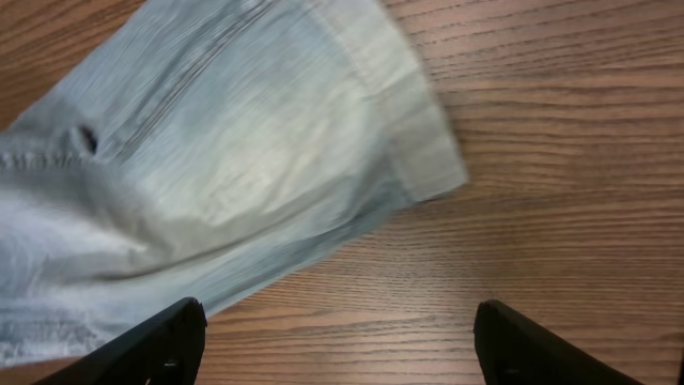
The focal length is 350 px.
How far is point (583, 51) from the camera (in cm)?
19.6
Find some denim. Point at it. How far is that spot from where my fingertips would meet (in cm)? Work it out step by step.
Where the fingertips would meet: pixel (338, 318), depth ≈ 9.5 cm
Denim: pixel (238, 137), depth ≈ 25.9 cm
Ahead = object depth - fingertip depth = 25.9 - 9.5 = 16.4 cm
Right of the fingertips ≈ -7.5 cm
Down from the fingertips ≈ -7.5 cm
Distance = √(ahead² + right² + down²) = √(16.4² + (-7.5)² + (-7.5)²) = 19.5 cm
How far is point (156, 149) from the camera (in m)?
0.279
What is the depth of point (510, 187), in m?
0.222
